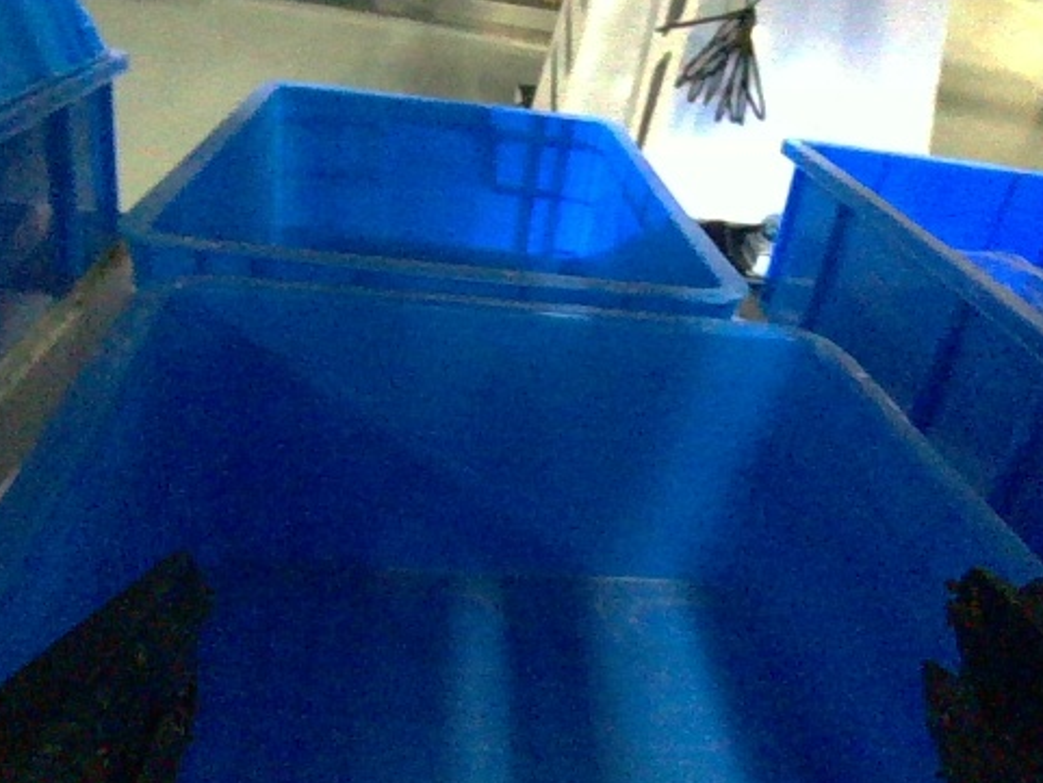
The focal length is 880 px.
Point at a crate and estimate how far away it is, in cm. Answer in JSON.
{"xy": [322, 185], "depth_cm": 81.1}
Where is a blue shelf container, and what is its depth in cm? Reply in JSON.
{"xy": [575, 619], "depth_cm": 45.7}
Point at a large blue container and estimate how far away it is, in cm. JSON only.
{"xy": [1005, 298], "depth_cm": 50.4}
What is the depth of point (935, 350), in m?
0.572
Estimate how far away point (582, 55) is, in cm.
115.0
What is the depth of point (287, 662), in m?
0.407
